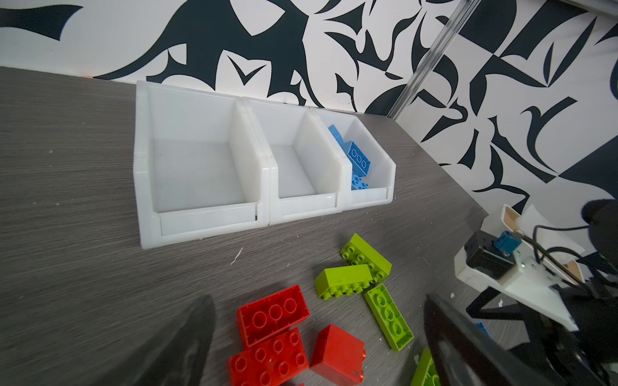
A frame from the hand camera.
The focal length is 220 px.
Operator: Which way is the blue brick located at [361, 164] from the fingertips, left or right, and how far? Round it.
Robot: 3 in right
Operator: What's the z-distance of the blue brick located at [361, 164] from the camera? Round it.
Robot: 16 in
